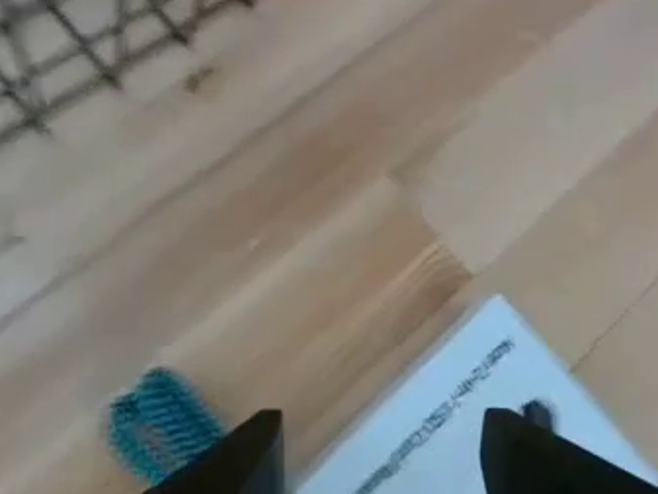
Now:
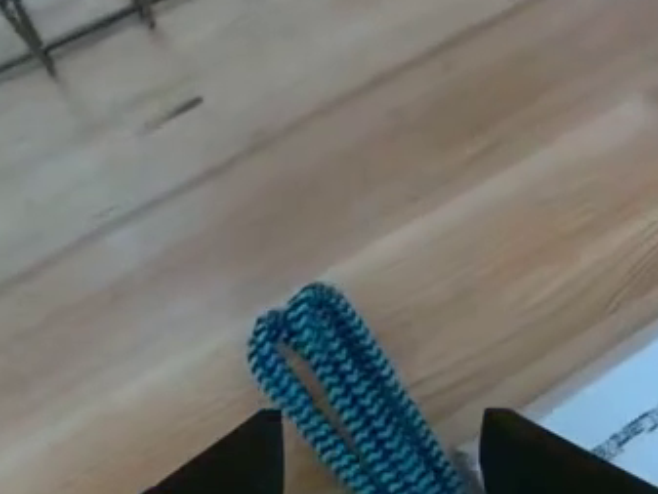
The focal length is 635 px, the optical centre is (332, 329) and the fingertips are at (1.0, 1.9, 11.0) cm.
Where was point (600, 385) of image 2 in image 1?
[381, 416]
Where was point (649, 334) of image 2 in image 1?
[416, 365]
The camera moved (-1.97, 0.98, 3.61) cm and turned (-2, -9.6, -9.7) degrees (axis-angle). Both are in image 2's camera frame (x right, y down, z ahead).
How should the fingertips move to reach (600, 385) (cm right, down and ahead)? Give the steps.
Same point in image 1: (381, 416)
Lens distortion: small
Corrected for the turn = (381, 416) rotated by (2, 9.6, 9.7) degrees = (475, 412)
Disparity in x = 475 - 600 = -125 px
Pixels from centre = 475 - 332 = 143 px
Depth = (focal length * move right - pixels from centre * move ahead) / disparity = (635 * (-1.97) - 143 * 3.61) / (-125) = (-1250.95 - 516.23) / (-125) = -1767.18 / (-125) = 14.1 cm
Right of the camera = (x - centre x) * depth / focal length = (600 - 332) * 14.1 / 635 = 6.0 cm
Down from the camera = (y - centre y) * depth / focal length = (385 - 329) * 14.1 / 635 = 1.2 cm
Offset = (right, down, depth) - fingertips = (6.0, 1.2, 14.1) - (1.0, 1.9, 11.0) = (5.0, -0.7, 3.1) cm
Between the fingers? no
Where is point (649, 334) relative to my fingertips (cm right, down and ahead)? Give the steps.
Same point in image 1: (416, 365)
Lens distortion: small
Corrected for the turn = (416, 365) rotated by (2, 9.6, 9.7) degrees = (521, 367)
Disparity in x = 521 - 649 = -128 px
Pixels from centre = 521 - 332 = 189 px
Depth = (focal length * move right - pixels from centre * move ahead) / disparity = (635 * (-1.97) - 189 * 3.61) / (-128) = (-1250.95 - 682.29) / (-128) = -1933.24 / (-128) = 15.1 cm
Right of the camera = (x - centre x) * depth / focal length = (649 - 332) * 15.1 / 635 = 7.5 cm
Down from the camera = (y - centre y) * depth / focal length = (334 - 329) * 15.1 / 635 = 0.1 cm
Offset = (right, down, depth) - fingertips = (7.5, 0.1, 15.1) - (1.0, 1.9, 11.0) = (6.5, -1.8, 4.1) cm
Between the fingers? no
